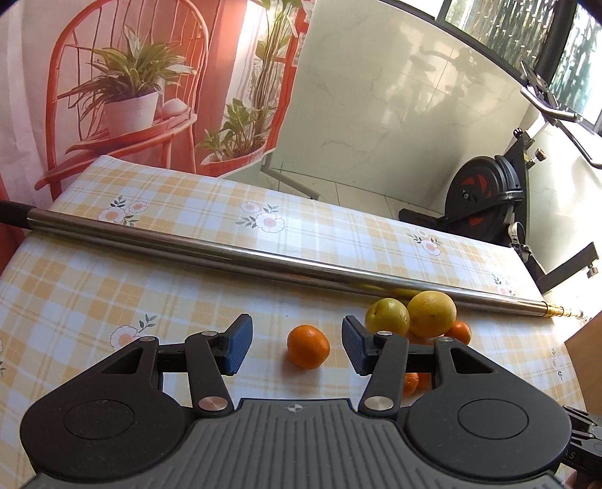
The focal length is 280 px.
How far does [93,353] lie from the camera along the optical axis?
0.189 meters

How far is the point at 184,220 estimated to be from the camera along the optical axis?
32.8cm

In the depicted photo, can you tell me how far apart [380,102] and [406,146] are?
27.9 centimetres

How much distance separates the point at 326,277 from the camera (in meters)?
0.295

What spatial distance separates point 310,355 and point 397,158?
1.351 m

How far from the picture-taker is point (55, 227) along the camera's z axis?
244 mm

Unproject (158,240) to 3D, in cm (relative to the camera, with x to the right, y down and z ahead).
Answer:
(-14.1, -1.5, 26.6)

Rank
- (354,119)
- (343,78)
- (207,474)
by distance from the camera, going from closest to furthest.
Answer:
1. (207,474)
2. (343,78)
3. (354,119)

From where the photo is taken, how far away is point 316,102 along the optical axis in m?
1.123

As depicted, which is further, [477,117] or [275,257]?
[477,117]

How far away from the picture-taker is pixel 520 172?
84.4cm

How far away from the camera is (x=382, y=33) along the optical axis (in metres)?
0.882

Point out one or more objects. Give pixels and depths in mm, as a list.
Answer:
- long steel pole (225, 255): 278 mm
- lone mandarin (307, 347): 226 mm
- checked tablecloth (94, 300): 222 mm
- exercise bike (485, 192): 1028 mm

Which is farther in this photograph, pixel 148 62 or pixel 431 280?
pixel 148 62

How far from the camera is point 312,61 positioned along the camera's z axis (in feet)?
3.242

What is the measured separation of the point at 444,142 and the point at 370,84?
51.2cm

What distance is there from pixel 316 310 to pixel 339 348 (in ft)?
0.153

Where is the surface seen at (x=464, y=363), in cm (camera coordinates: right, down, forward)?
(5.6, 3.6, 7.6)
